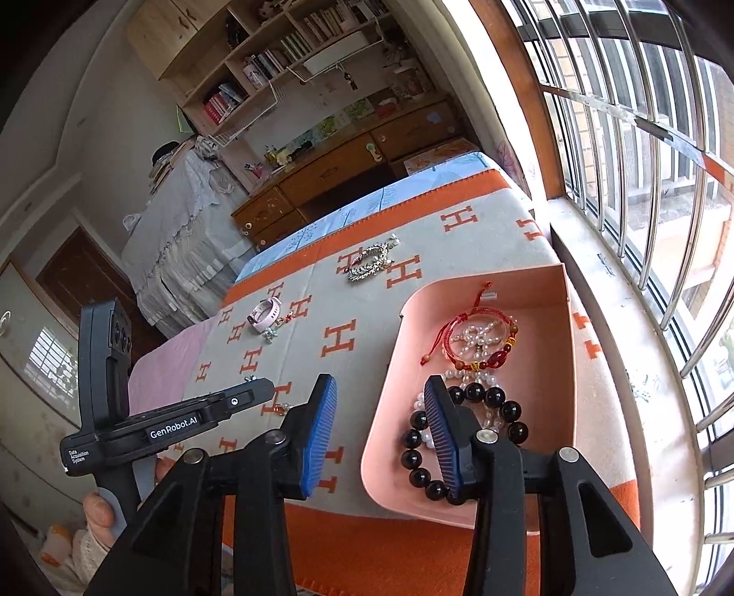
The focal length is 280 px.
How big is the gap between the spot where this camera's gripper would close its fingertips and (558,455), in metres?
0.084

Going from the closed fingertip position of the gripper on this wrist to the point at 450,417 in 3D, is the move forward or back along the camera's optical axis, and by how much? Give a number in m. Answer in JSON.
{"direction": "back", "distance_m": 0.042}

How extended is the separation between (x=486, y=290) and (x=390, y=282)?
14.9 cm

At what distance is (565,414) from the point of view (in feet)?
0.491

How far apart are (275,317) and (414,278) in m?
0.240

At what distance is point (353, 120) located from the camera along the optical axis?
1.373m

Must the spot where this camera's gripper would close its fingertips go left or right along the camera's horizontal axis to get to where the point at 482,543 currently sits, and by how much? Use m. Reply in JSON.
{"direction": "right", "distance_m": 0.021}

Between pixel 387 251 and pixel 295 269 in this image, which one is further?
pixel 295 269

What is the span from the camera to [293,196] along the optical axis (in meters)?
1.222

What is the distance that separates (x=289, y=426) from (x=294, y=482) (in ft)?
0.081

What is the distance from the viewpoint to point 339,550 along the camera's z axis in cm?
16.8

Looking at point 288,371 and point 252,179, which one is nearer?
point 288,371

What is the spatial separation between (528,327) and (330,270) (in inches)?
12.56

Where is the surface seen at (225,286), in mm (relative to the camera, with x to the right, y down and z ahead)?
(-955, -175, 1559)

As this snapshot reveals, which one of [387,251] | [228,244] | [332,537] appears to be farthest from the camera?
[228,244]

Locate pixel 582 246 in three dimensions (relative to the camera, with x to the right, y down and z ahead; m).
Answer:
(0.586, -0.196, 0.637)

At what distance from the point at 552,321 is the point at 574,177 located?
0.830 m

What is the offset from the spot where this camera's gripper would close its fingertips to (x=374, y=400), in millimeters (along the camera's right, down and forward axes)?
(-6, 43, 124)

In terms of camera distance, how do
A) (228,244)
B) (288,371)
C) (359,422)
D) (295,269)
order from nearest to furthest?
(359,422), (288,371), (295,269), (228,244)

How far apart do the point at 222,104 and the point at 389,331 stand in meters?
1.765

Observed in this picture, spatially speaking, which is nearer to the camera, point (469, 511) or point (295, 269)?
point (469, 511)

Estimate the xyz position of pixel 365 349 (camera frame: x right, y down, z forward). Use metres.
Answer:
(-0.015, 0.037, 0.298)

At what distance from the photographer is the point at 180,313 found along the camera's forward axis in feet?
5.764

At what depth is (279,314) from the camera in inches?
17.47

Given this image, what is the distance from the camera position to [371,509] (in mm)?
185

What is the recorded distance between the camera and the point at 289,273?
0.525m

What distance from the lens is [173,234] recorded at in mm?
1398
